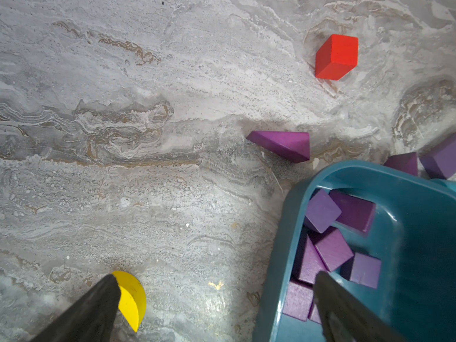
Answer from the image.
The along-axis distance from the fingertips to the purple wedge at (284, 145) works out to 0.12 m.
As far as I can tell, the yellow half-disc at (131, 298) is 0.18 m from the camera.
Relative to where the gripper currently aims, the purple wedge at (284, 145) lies 0.07 m to the right and 0.02 m up.
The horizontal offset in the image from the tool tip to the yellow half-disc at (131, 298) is 0.08 m to the left.
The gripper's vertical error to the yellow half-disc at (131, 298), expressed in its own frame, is 0.09 m down.
